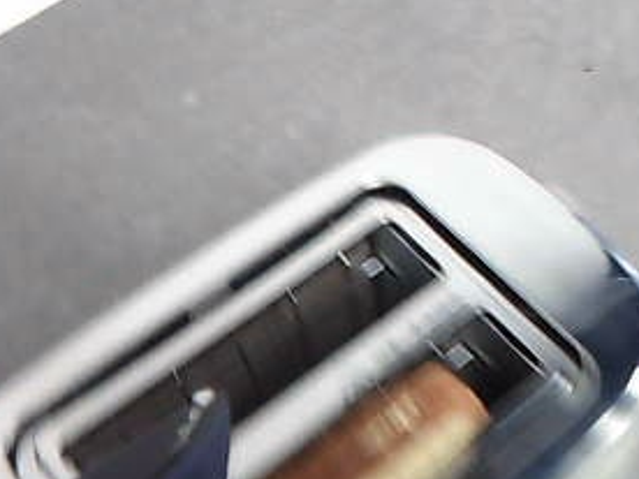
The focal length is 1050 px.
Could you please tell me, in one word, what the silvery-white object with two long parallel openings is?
Toaster
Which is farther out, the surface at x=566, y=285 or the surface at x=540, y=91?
surface at x=540, y=91
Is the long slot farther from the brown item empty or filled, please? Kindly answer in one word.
Empty
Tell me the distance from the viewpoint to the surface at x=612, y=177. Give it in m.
0.616
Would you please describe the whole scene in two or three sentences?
A silvery-white toaster with two long slots sits at an angle on a plain grey surface, seen from above. A brown item with a paler side is at the nearer slot, and a dark bluish pointed object shows at the bottom edge. The picture is somewhat blurry, and part of a shiny, pale object is visible at the lower right.
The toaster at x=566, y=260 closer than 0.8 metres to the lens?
Yep.
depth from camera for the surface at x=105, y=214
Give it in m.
0.638
